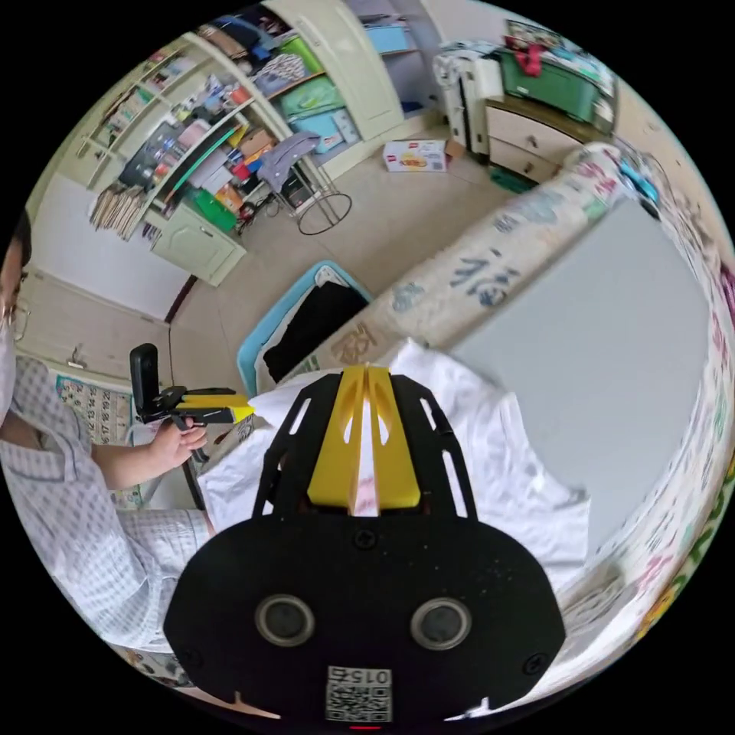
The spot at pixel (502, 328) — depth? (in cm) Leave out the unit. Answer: 25.3
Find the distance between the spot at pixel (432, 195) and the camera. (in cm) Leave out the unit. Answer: 90.3
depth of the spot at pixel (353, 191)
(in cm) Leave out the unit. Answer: 107.5
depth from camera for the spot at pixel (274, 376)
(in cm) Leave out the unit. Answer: 70.4
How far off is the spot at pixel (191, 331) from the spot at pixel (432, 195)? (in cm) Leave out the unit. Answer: 205.7
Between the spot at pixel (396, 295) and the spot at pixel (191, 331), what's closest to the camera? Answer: spot at pixel (396, 295)
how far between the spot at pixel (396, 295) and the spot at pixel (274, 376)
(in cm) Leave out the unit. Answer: 53.7
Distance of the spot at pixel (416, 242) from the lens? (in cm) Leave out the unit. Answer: 88.5
